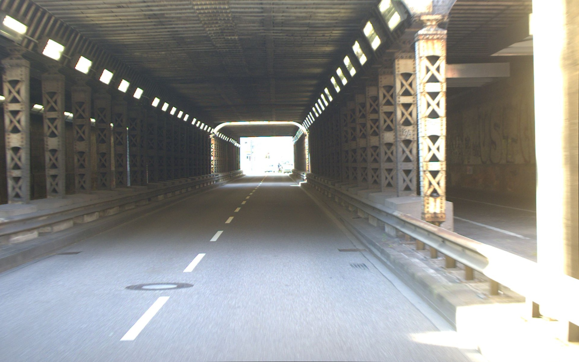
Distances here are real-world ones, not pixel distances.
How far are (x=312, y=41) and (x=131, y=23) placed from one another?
5886mm

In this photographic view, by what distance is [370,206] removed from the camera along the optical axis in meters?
25.4

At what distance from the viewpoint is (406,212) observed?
18.1 metres

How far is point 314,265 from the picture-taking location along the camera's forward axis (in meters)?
16.3

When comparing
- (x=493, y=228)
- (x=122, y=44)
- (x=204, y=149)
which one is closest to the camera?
(x=493, y=228)

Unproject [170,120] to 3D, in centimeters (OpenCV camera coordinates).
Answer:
(-523, -253, 4629)

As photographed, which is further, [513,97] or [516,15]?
[513,97]

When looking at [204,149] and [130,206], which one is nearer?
[130,206]

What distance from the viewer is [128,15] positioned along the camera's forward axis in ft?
71.5

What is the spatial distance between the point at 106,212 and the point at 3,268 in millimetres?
11123

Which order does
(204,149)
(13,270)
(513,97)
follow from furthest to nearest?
1. (204,149)
2. (513,97)
3. (13,270)

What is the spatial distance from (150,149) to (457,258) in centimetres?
2708

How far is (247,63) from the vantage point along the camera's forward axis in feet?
108

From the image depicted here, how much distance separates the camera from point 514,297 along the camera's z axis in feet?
34.3

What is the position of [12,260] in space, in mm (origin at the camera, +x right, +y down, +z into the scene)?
(-4276, 1291, 16079)

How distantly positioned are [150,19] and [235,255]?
6715mm

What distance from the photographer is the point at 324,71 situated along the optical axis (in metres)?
36.6

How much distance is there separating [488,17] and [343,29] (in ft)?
11.9

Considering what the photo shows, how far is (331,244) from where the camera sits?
20.5 metres

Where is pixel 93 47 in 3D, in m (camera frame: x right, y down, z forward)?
(-4.87, -3.22, 25.88)

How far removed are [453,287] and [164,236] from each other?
12.9m

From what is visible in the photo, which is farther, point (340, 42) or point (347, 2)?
point (340, 42)

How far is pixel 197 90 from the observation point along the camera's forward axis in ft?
145
